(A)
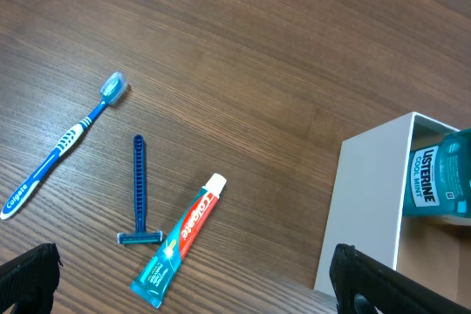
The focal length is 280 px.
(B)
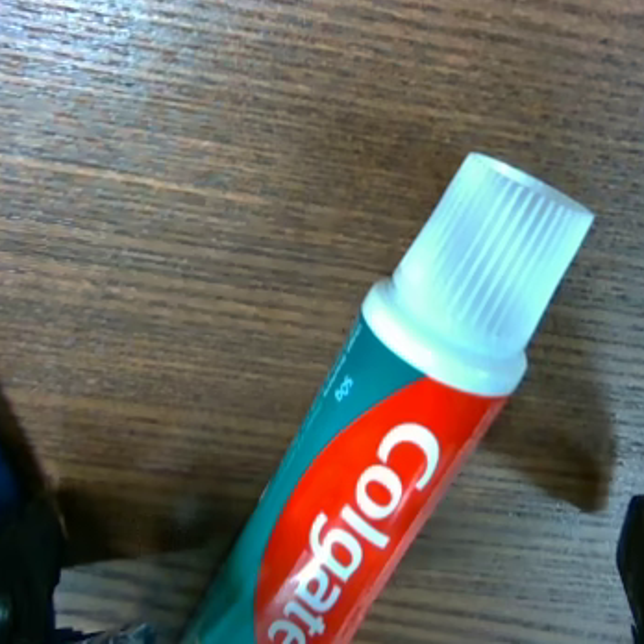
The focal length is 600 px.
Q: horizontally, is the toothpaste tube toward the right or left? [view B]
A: right
